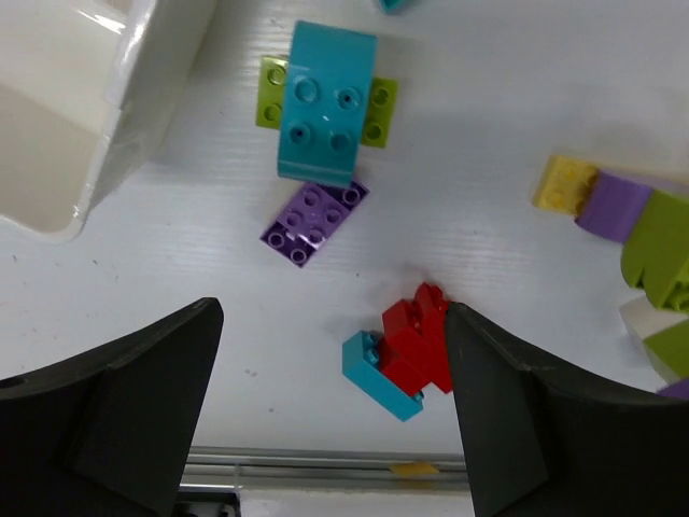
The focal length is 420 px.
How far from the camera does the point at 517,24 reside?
0.215m

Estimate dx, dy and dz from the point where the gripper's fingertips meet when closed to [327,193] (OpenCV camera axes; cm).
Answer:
(-0.3, -5.5, 8.8)

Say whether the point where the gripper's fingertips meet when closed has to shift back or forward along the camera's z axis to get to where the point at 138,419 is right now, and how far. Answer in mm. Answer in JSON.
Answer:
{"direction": "back", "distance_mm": 56}

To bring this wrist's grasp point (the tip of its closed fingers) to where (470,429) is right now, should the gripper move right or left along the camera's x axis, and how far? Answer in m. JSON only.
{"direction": "right", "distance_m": 0.041}

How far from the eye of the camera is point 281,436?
0.350 meters

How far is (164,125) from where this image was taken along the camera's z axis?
0.226 meters

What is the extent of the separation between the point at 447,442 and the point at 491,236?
7.44 inches

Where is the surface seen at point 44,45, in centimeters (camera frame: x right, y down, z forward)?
(-15.4, -11.1, 21.5)

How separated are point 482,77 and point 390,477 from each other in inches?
13.07

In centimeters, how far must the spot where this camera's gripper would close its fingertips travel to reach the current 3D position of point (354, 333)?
15.7

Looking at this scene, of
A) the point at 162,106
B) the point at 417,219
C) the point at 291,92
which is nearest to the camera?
the point at 291,92

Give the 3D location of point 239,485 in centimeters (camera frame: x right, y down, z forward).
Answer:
(-9.3, 19.6, 37.0)

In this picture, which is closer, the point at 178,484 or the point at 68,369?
the point at 68,369

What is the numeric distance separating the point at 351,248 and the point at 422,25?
13.1cm

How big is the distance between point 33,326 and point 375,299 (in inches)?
9.57

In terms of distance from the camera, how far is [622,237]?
0.218 meters

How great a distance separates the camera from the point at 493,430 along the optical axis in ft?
0.319

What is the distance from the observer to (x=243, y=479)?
37.2 cm

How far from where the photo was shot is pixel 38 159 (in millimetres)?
195

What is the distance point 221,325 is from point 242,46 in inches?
5.88

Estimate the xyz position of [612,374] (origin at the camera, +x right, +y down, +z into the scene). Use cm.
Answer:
(20.6, 8.6, 32.3)

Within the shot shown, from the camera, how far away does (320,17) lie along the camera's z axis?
0.214m

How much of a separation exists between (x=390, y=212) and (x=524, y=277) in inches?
4.09

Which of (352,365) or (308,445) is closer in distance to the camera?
(352,365)

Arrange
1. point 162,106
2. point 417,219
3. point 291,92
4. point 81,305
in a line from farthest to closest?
point 81,305, point 417,219, point 162,106, point 291,92

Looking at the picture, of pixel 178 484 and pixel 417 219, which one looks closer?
pixel 178 484

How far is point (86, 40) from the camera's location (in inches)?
8.45
